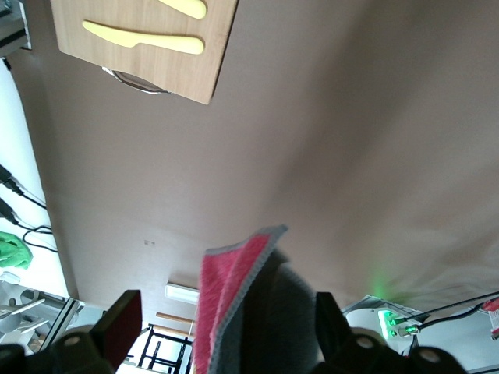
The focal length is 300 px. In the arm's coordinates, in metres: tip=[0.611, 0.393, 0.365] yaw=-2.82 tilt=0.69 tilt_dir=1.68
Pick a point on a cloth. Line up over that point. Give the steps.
Cloth: at (234, 312)
Where the gripper would land: (241, 249)
Gap right in the image ~ 0.006 m (measured parallel to the ground, though from here the point appears left of the landing spot)
Gap up in the image ~ 0.022 m (measured parallel to the ground, though from here the point appears below the landing spot)
Image right, in the arm's axes = (cos(yaw), sin(yaw)) = (cos(-2.82), sin(-2.82)) = (-0.949, -0.316)
Image up, in the arm's axes = (-sin(yaw), cos(yaw)) = (0.316, -0.949)
Move = gap right * image right + gap up * image up = 0.006 * (-0.949, -0.316) + 0.022 * (0.316, -0.949) = (0.001, -0.023) m
Target = tip + move = (0.611, 0.393) + (0.001, -0.023) = (0.612, 0.370) m
Distance to move = sqrt(0.001**2 + (-0.023)**2) = 0.023 m
Lined up already (within 0.02 m)? 0.023 >= 0.02, so no
